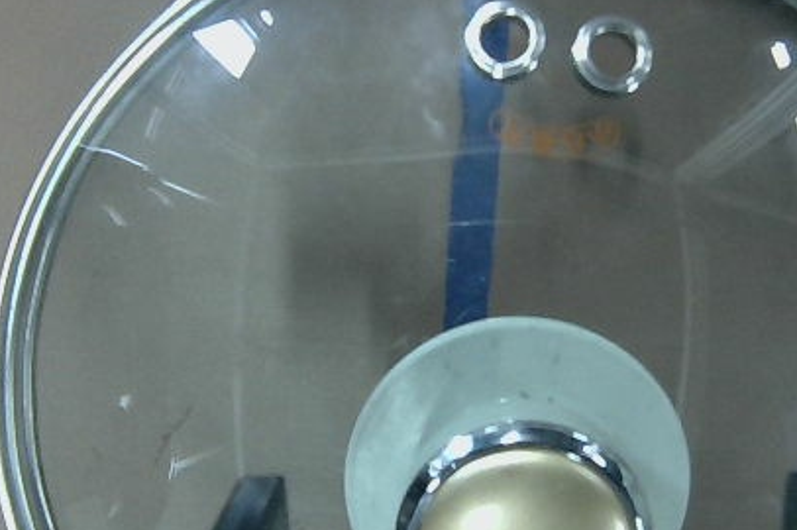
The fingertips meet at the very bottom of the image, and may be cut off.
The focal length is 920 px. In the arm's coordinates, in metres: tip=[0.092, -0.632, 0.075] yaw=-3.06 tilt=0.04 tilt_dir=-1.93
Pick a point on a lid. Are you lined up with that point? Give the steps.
Lid: pixel (460, 105)
Spot straight below the gripper: (535, 509)
Gap right in the image ≈ -0.013 m
Gap up in the image ≈ 0.071 m
Image right, in the arm's axes = (cos(yaw), sin(yaw)) = (cos(-3.06), sin(-3.06)) = (-0.997, -0.082)
Image up, in the arm's axes = (-sin(yaw), cos(yaw)) = (0.082, -0.997)
Move = gap right × image right + gap up × image up = -0.013 × (-0.997, -0.082) + 0.071 × (0.082, -0.997) = (0.019, -0.070) m
Goal = tip + move = (0.092, -0.632) + (0.019, -0.070) = (0.111, -0.702) m
Length of the move = √(0.019² + (-0.070)²) = 0.073 m
Lined up (within 0.02 m)? 0.073 ≥ 0.02, so no
